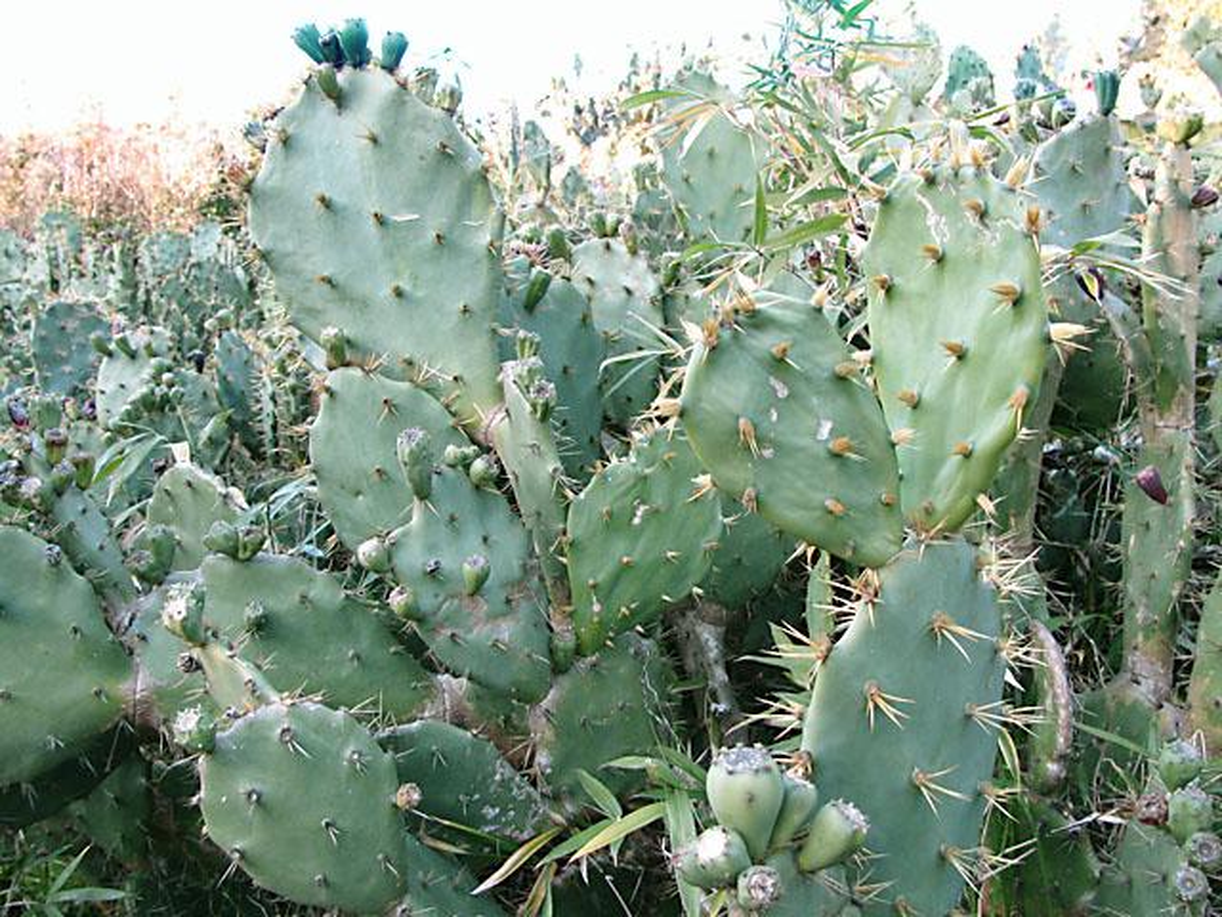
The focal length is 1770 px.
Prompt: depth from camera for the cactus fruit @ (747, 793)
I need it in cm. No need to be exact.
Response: The camera is 86 cm from the cactus fruit @ (747, 793).

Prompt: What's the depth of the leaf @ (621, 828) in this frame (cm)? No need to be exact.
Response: Roughly 111 cm from the viewpoint.

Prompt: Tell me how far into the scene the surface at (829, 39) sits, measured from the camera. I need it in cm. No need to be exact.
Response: Roughly 149 cm from the viewpoint.

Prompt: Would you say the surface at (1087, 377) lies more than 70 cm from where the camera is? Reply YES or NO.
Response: YES.

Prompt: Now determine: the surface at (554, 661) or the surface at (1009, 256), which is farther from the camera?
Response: Probably the surface at (554, 661).

